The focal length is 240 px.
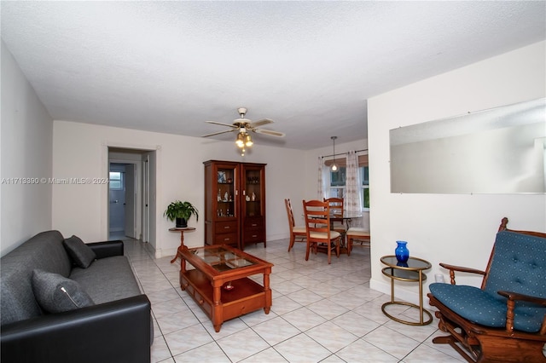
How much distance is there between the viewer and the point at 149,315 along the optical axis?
4.72 ft

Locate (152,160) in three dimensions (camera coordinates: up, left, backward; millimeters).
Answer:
(425, 2456, -4871)

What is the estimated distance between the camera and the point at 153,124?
399 centimetres

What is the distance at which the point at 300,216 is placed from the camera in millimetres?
6383

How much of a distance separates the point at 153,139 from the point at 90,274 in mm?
2766

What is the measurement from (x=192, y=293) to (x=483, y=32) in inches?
136

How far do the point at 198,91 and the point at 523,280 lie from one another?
331 centimetres

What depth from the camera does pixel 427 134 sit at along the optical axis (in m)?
2.50

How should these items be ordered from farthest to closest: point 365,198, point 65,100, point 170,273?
point 365,198 → point 170,273 → point 65,100

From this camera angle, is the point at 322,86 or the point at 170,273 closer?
the point at 322,86

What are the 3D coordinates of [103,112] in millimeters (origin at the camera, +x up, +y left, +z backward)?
(973, 2369, -3350)

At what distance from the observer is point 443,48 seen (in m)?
1.93

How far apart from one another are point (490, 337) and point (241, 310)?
1.83 meters

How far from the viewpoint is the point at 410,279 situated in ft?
7.11

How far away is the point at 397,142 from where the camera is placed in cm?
273

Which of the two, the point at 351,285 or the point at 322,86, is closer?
the point at 322,86

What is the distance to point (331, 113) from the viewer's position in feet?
11.7

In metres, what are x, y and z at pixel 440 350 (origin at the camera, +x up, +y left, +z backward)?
(-1.30, -1.29, -1.84)

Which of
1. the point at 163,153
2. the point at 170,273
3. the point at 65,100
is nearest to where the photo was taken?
the point at 65,100

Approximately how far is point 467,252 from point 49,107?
5.11 meters

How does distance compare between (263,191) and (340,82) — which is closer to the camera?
(340,82)

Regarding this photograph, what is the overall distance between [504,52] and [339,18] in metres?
1.58

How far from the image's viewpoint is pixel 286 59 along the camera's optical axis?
2.05 meters
